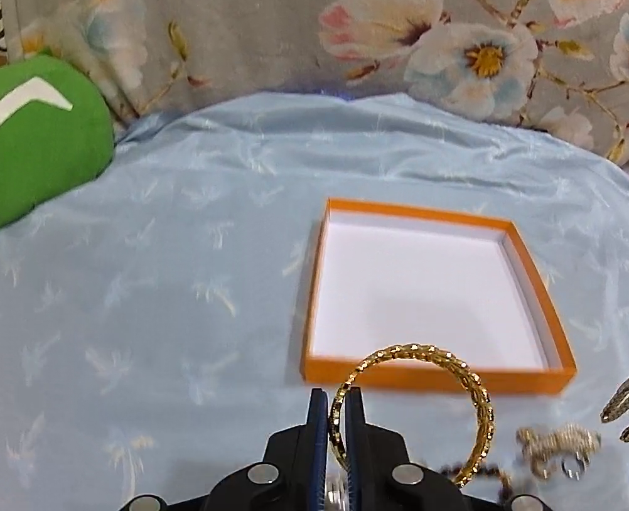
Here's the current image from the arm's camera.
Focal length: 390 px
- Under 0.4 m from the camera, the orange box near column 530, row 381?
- yes
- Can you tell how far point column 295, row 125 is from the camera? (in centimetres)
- 54.4 cm
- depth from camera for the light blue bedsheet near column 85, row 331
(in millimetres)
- 285 mm
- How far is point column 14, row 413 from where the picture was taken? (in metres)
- 0.213 m
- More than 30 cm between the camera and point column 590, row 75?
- yes
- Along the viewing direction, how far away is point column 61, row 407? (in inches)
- 8.9 in
